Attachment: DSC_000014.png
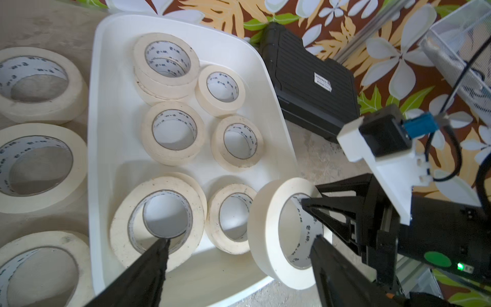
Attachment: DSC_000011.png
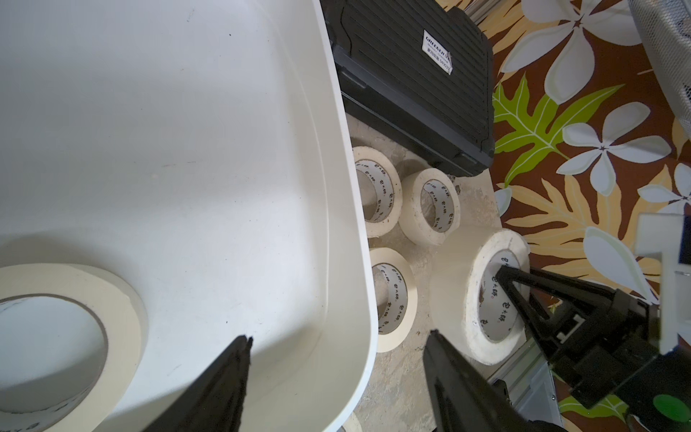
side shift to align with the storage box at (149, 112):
left 19 centimeters
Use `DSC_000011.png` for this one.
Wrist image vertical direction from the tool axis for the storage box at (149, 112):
up
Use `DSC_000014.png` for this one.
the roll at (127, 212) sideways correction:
left 15 centimeters
